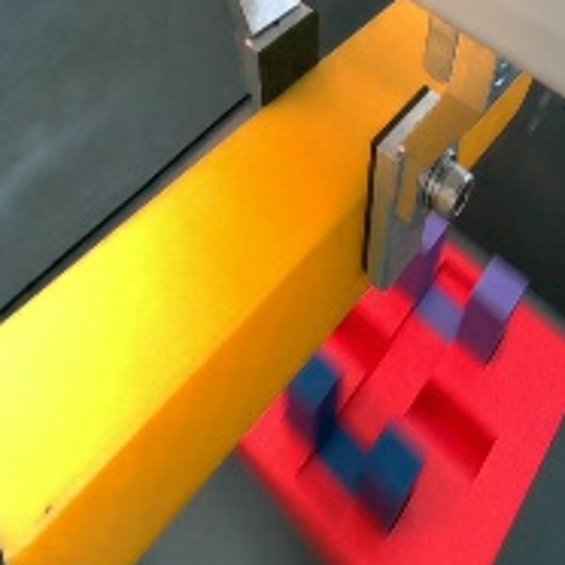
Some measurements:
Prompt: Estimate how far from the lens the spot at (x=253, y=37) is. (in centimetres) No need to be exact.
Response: 14 cm

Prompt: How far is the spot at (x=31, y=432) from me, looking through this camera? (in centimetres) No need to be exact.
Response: 10 cm

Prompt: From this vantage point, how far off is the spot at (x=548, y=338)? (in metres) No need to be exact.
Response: 0.39 m

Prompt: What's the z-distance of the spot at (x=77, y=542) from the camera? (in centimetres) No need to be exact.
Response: 10 cm

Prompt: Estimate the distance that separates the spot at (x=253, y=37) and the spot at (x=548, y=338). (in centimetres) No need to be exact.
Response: 35 cm

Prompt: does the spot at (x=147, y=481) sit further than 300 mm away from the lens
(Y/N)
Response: N

